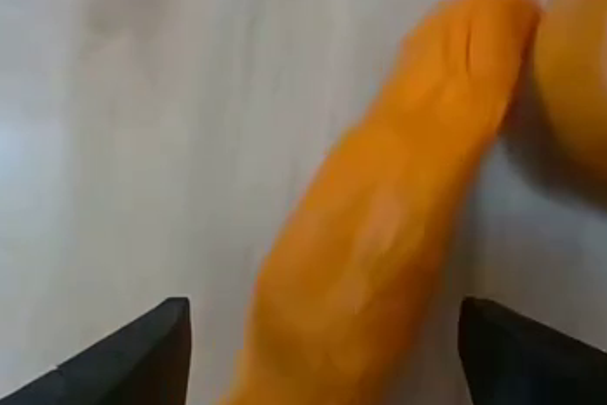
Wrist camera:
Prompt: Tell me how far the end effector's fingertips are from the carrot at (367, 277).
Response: 1.3 centimetres

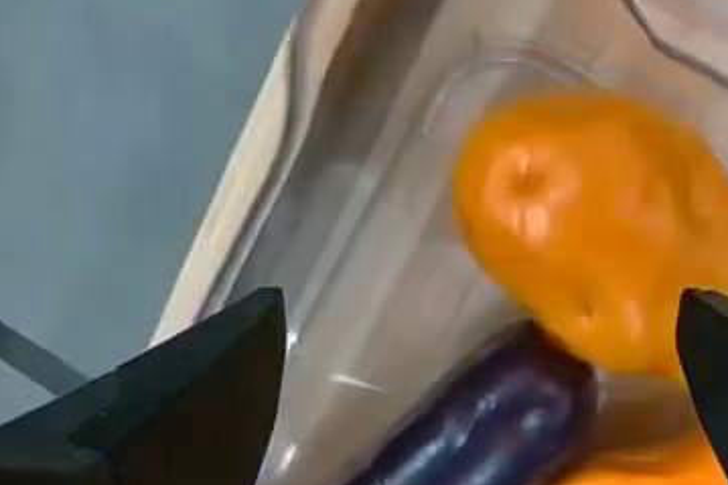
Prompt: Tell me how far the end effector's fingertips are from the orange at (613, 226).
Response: 6.0 centimetres

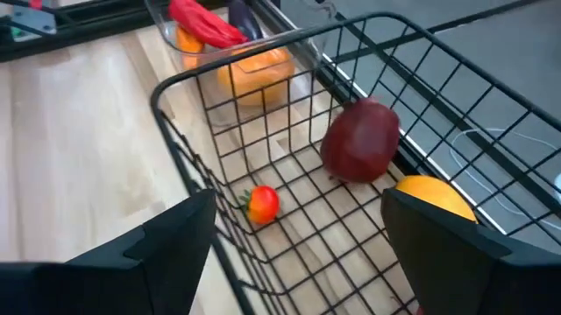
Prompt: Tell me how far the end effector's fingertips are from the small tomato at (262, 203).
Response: 13.8 centimetres

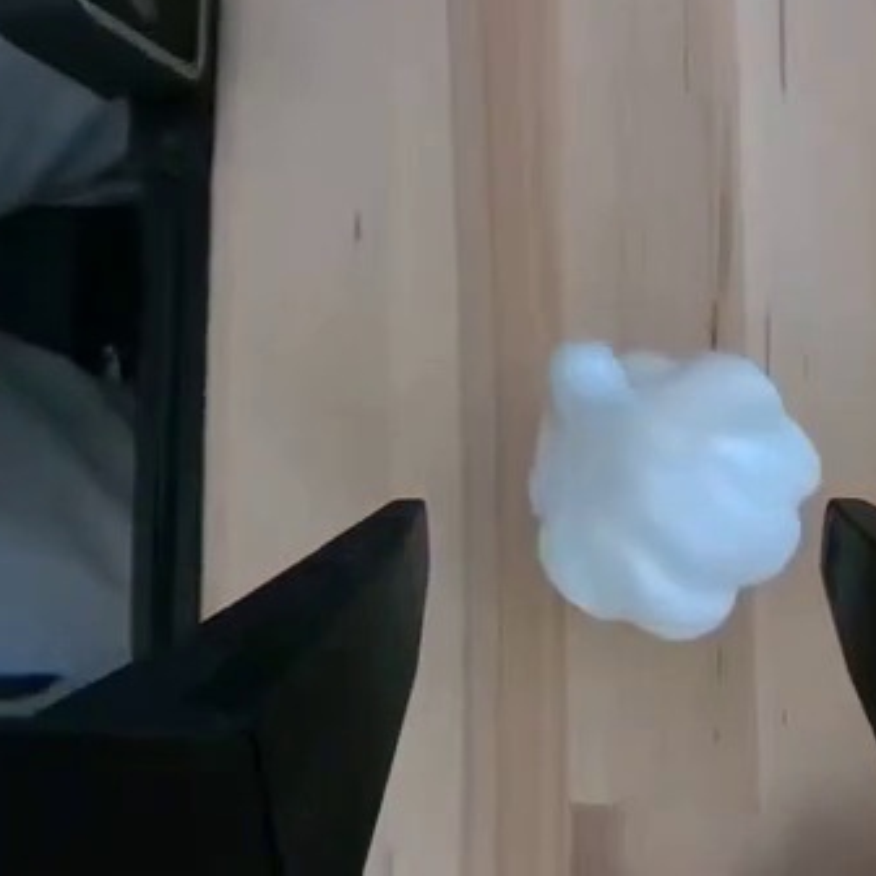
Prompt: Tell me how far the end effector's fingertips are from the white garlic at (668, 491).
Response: 4.3 centimetres

